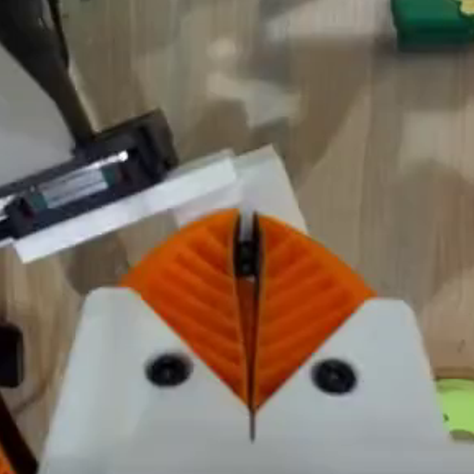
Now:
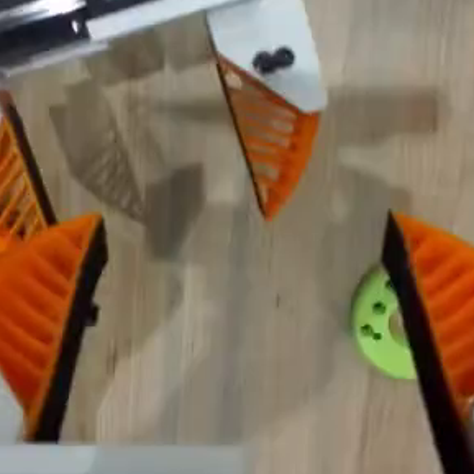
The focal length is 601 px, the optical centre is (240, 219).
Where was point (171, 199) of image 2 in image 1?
hidden
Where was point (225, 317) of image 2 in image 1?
hidden
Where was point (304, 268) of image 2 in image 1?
hidden
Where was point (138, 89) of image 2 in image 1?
hidden
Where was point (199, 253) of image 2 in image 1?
hidden
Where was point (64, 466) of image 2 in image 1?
on the gripper
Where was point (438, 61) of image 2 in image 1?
out of view
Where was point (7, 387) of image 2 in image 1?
on the gripper
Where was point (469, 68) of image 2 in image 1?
out of view
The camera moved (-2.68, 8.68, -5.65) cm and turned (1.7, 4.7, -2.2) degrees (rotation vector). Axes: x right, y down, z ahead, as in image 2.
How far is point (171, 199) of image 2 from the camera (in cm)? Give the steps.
In image 1: hidden, so can't triangulate
Depth: about 44.8 cm
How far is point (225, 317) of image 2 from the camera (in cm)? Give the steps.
In image 1: hidden, so can't triangulate
Depth: about 46.5 cm
